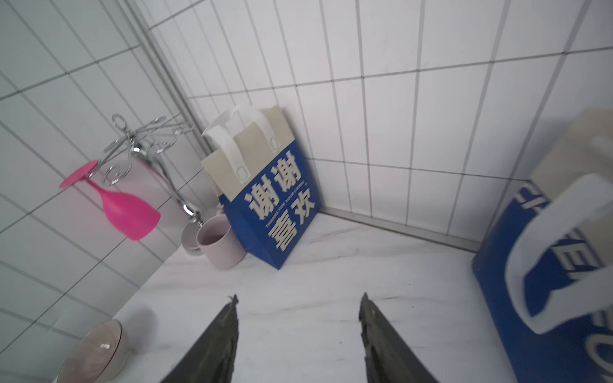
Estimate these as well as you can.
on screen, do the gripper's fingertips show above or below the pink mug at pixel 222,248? Below.
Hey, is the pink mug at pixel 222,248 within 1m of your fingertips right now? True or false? True.
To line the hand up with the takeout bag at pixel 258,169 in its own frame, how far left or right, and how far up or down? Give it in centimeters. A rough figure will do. Left 8cm and down 6cm.
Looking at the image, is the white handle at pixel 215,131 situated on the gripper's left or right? Left.
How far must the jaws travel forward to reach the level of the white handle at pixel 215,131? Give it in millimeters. 297mm.
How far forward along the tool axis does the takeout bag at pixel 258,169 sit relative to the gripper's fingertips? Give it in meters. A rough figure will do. 0.32m.
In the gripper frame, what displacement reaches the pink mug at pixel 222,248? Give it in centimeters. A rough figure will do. Left 17cm, down 23cm and forward 31cm.
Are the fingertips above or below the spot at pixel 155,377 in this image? Above.
